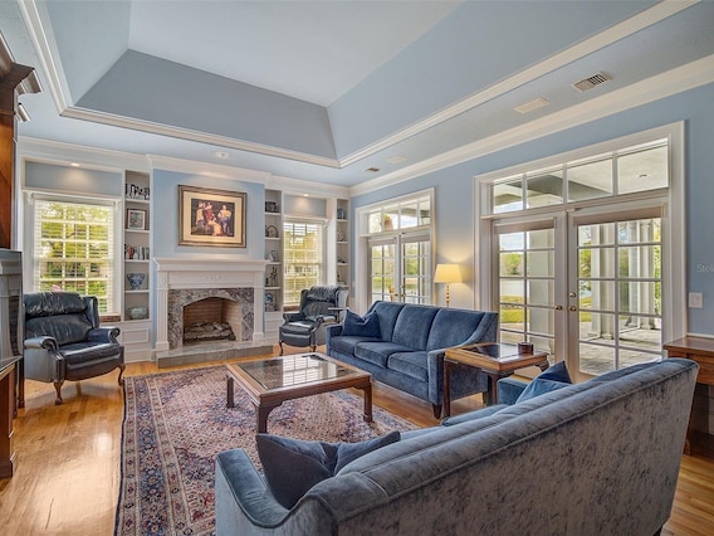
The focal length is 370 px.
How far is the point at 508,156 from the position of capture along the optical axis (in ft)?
14.3

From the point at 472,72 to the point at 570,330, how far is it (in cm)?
272

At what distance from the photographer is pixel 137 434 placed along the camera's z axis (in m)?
2.70

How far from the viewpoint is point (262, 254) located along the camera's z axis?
5.92 meters

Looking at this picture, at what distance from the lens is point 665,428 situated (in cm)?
151

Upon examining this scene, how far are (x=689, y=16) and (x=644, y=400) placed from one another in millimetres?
2551

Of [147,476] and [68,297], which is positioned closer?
[147,476]

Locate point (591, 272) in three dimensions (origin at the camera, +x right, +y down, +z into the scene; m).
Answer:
(2.31, 0.04, 3.77)

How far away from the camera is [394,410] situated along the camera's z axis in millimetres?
3309

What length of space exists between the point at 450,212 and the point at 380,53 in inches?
85.8

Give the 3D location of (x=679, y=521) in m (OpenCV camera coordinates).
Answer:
(1.61, 1.27, 1.93)

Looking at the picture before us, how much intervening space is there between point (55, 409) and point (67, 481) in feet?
4.71

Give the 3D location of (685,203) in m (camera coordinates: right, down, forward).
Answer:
(2.57, -0.51, 3.03)

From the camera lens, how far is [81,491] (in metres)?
2.03

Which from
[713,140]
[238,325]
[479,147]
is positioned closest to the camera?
[713,140]

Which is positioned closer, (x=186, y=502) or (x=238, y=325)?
(x=186, y=502)

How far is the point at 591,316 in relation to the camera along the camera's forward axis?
3.77 meters

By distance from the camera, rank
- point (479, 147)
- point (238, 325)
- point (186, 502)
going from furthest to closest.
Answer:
point (238, 325), point (479, 147), point (186, 502)

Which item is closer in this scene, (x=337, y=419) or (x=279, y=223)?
(x=337, y=419)

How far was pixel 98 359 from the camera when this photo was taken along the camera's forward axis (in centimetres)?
353

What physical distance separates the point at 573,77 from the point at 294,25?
7.92ft

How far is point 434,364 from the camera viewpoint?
10.1 feet

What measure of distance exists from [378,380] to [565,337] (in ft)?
6.53
